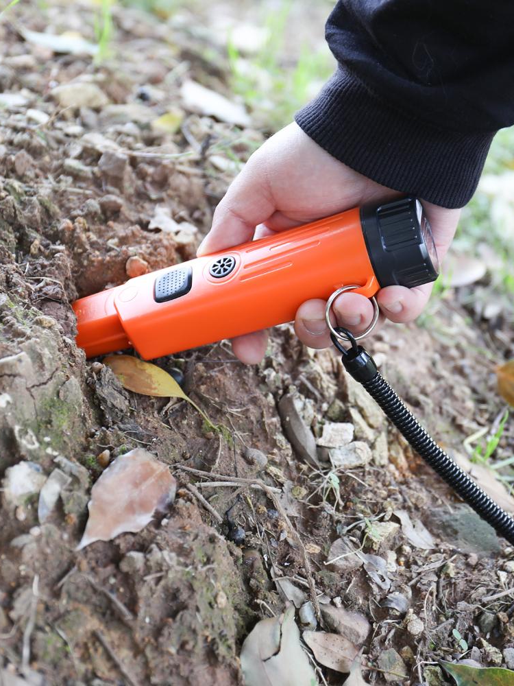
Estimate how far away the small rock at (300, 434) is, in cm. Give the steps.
Opposite edges: (284, 394), (313, 466)
True size ≈ 3.8 cm
Apparent size = sqrt((313 - 284)^2 + (466 - 394)^2) = 78 px
Focal length ≈ 1190 px
Distance = focal length * true size / apparent size = 1190 * 3.8 / 78 = 58.0 cm
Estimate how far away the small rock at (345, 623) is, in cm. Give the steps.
Opposite edges: (320, 605), (368, 636)
True size ≈ 2.5 cm
Apparent size = sqrt((368 - 320)^2 + (636 - 605)^2) = 57 px
Distance = focal length * true size / apparent size = 1190 * 2.5 / 57 = 52.2 cm
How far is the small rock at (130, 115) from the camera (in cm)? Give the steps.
Opposite edges: (99, 114), (155, 114)
True size ≈ 3.3 cm
Apparent size = 155 - 99 = 56 px
Distance = focal length * true size / apparent size = 1190 * 3.3 / 56 = 70.1 cm
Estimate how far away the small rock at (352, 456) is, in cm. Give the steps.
Opposite edges: (330, 463), (370, 450)
True size ≈ 2.1 cm
Apparent size = sqrt((370 - 330)^2 + (463 - 450)^2) = 42 px
Distance = focal length * true size / apparent size = 1190 * 2.1 / 42 = 59.5 cm
